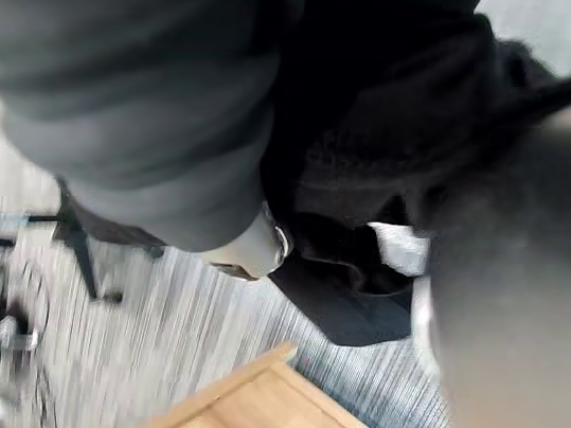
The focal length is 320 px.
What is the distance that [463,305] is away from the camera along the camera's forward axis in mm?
73

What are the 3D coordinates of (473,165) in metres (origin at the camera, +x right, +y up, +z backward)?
(0.050, 0.013, -0.084)

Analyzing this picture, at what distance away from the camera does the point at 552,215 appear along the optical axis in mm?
63

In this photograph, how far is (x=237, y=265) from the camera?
0.331ft

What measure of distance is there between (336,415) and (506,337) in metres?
0.616

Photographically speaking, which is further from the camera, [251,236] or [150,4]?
[251,236]

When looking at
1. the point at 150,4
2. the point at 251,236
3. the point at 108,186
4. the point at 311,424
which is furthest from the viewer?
the point at 311,424

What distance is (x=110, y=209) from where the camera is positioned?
70 mm

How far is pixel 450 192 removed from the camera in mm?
87

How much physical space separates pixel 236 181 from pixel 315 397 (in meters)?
0.633

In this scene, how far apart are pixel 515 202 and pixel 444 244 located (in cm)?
2.0

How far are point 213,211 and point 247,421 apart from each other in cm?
54.4

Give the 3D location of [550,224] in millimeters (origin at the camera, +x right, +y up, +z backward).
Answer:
(53, -2, -62)

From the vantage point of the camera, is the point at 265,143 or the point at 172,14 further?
the point at 265,143

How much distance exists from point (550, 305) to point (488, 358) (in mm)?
17

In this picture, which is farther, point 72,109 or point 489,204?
point 489,204

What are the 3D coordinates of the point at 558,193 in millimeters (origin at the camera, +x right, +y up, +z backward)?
(56, 4, -64)

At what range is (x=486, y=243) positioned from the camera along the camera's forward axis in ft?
0.238

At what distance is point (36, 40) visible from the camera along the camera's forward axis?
0.042 metres

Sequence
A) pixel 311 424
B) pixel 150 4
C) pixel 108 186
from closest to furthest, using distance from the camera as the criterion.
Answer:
pixel 150 4 → pixel 108 186 → pixel 311 424

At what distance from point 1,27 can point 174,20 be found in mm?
21

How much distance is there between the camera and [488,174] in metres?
0.080

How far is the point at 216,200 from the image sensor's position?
0.070 metres
